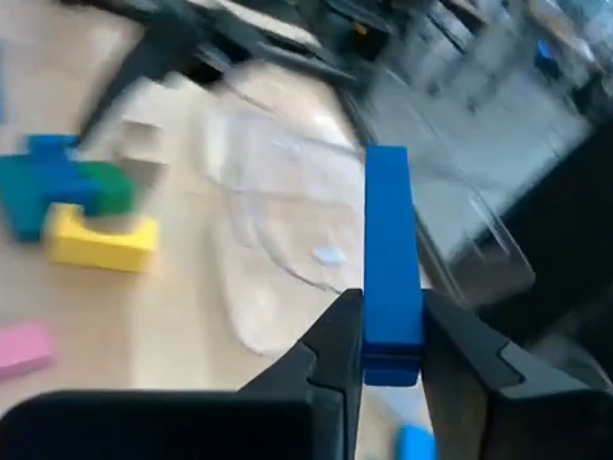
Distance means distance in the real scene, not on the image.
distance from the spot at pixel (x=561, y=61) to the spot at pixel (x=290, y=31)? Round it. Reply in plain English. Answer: Approximately 3.6 metres.
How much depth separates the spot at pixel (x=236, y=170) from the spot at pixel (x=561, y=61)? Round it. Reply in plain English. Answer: I'd say 2.9 metres.
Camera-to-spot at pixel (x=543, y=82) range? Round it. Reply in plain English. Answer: Depth: 3.4 metres.
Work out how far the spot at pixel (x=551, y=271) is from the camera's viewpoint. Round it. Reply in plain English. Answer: 1.2 metres.
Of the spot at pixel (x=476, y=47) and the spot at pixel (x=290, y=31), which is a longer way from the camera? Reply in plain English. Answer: The spot at pixel (x=476, y=47) lies farther out.
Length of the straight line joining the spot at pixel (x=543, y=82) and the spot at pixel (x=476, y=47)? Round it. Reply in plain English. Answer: They're about 0.7 metres apart.
